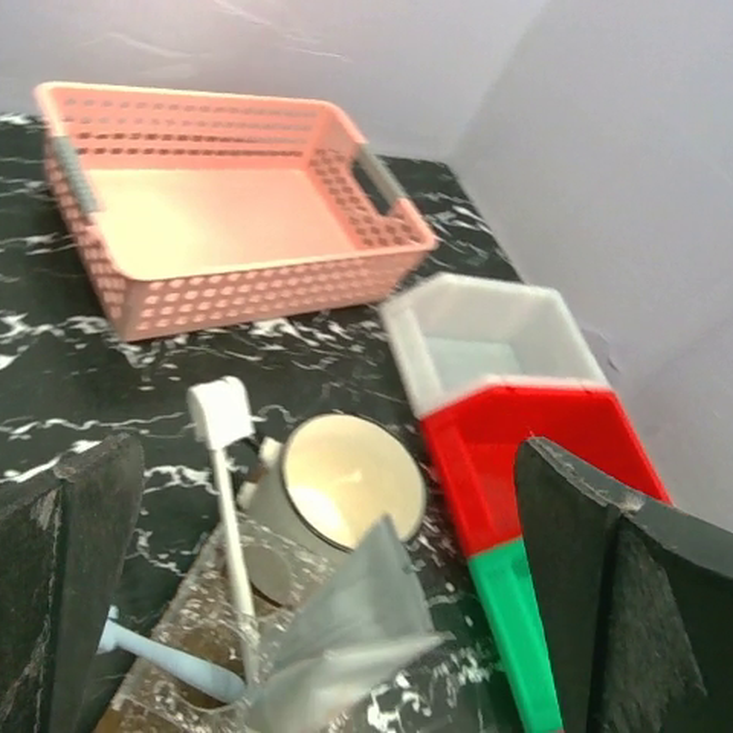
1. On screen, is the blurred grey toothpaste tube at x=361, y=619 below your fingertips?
Yes.
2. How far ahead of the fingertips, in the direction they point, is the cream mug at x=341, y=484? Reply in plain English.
Only counting the approach direction, the cream mug at x=341, y=484 is forward of the fingertip plane by 10.3cm.
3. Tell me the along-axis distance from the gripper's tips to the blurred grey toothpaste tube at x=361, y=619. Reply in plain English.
Along the gripper's pointing direction, the blurred grey toothpaste tube at x=361, y=619 lies ahead of the fingertips by 1.6cm.
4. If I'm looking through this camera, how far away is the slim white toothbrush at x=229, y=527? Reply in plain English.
In camera coordinates, the slim white toothbrush at x=229, y=527 has a depth of 31.1cm.
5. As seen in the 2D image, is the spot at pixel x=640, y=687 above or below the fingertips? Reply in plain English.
In the 2D image, the spot at pixel x=640, y=687 is below the fingertips.
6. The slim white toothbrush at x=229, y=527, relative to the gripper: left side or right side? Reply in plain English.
To bring the tool in line with the slim white toothbrush at x=229, y=527, nudge it left.
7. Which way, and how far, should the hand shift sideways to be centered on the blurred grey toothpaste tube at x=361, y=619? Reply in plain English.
Lining my fingers up with the blurred grey toothpaste tube at x=361, y=619 takes a sideways move of 0.9cm right.
